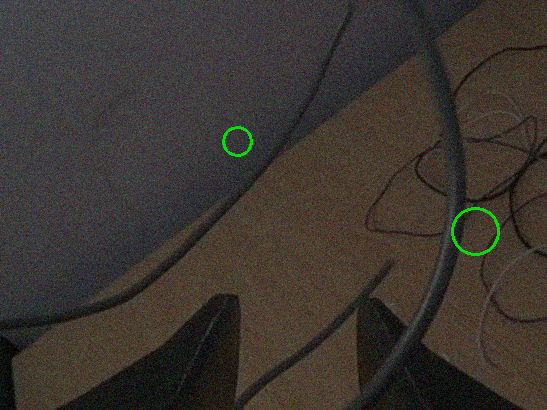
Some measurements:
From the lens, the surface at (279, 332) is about 500 millimetres away.
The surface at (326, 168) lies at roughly 647 millimetres from the camera.
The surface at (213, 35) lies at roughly 701 millimetres from the camera.
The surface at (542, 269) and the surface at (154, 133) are 448 millimetres apart.
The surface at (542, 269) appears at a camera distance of 412 millimetres.
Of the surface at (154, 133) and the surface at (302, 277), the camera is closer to the surface at (302, 277).
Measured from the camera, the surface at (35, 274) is 727 millimetres away.
